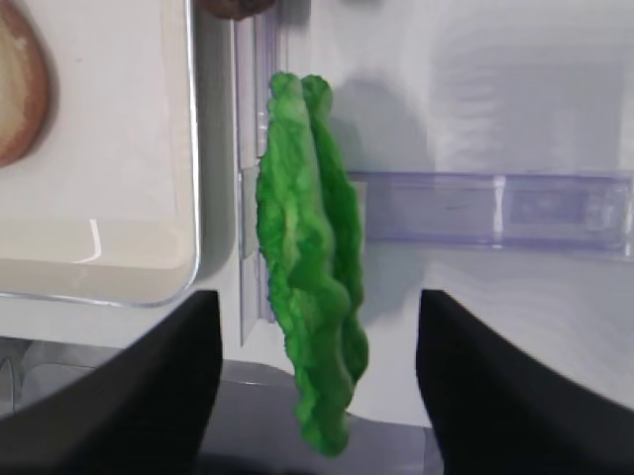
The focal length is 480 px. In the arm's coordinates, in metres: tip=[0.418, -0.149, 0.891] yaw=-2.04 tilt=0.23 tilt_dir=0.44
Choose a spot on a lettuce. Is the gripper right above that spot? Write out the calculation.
Lettuce: pixel (308, 298)
Spot straight below the gripper: (318, 321)
Error right in the image: about -0.001 m
Error up in the image: about 0.010 m
Image right, in the arm's axes = (cos(yaw), sin(yaw)) = (cos(-2.04), sin(-2.04)) = (-0.452, -0.892)
Image up, in the arm's axes = (-sin(yaw), cos(yaw)) = (0.892, -0.452)
Move = error right * image right + error up * image up = -0.001 * (-0.452, -0.892) + 0.010 * (0.892, -0.452) = (0.009, -0.004) m
Target = tip + move = (0.418, -0.149) + (0.009, -0.004) = (0.427, -0.153) m
Distance to move = sqrt(0.009^2 + (-0.004)^2) = 0.010 m
Lined up (within 0.02 m)? 0.010 < 0.02, so yes
